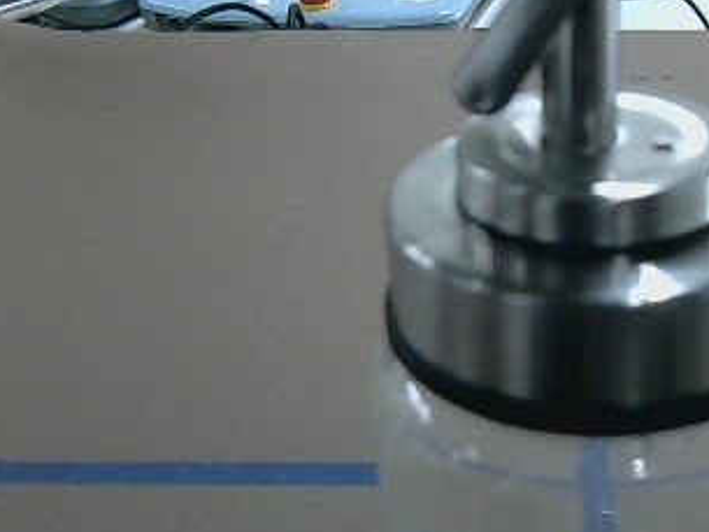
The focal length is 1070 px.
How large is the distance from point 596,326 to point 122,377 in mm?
302

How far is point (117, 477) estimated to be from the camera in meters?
0.342

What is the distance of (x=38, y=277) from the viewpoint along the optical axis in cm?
45.2

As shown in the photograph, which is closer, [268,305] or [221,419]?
[221,419]

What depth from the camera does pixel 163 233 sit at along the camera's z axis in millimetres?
477

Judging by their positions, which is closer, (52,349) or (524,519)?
(524,519)

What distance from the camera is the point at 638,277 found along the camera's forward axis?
0.108m

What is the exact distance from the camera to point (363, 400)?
36.3 cm

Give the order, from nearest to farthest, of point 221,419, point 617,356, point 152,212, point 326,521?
point 617,356
point 326,521
point 221,419
point 152,212

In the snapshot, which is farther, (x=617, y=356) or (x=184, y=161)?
(x=184, y=161)

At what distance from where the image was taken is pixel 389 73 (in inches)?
24.40

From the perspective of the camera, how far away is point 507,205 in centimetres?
11.5

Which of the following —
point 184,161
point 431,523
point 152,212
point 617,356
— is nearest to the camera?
point 617,356

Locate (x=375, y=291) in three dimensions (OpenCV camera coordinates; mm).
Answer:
(8, 10, 422)

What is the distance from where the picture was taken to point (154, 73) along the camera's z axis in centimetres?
64.2

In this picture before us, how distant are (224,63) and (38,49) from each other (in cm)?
11.9

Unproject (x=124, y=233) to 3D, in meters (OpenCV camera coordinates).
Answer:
(-0.097, -0.013, 0.479)

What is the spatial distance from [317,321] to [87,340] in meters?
0.083

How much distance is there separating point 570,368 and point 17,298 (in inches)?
14.27

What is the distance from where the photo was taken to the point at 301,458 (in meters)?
0.341

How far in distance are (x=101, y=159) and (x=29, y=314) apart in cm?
13.5

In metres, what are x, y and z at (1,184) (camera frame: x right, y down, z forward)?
(-0.161, -0.037, 0.529)

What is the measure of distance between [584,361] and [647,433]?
0.47 inches
